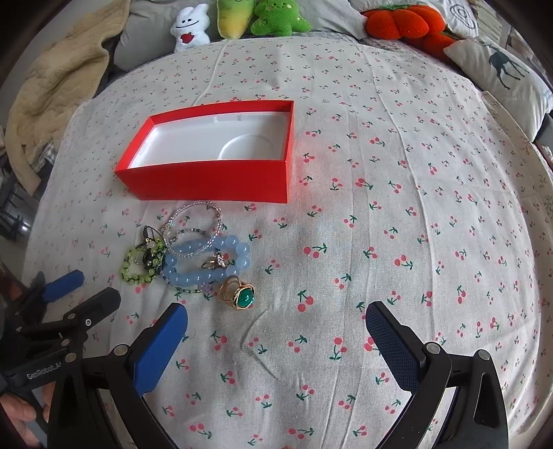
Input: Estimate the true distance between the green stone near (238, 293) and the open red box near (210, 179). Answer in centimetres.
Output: They're about 9.9 cm apart.
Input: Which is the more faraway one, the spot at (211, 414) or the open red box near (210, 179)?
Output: The open red box near (210, 179), it's more distant.
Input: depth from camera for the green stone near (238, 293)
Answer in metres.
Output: I'd say 0.153 m.
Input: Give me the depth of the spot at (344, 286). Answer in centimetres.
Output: 16.2 cm or so.
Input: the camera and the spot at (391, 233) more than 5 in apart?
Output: Yes
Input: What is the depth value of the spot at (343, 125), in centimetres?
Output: It's about 22.8 cm away.
